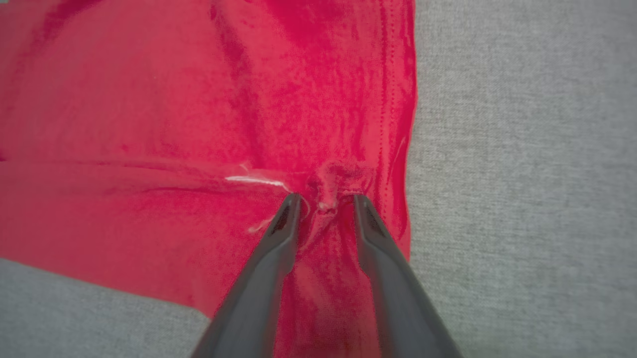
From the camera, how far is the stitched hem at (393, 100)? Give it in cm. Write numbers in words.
Twelve centimetres

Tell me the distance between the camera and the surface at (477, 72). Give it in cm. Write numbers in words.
Twelve centimetres

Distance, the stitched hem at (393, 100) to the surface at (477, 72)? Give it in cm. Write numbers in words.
Four centimetres

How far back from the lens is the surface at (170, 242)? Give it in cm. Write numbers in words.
Thirteen centimetres

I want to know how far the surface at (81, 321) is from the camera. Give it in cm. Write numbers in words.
Thirteen centimetres

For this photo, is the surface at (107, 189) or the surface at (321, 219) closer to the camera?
The surface at (321, 219)

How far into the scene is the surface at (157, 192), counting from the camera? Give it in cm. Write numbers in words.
Fourteen centimetres

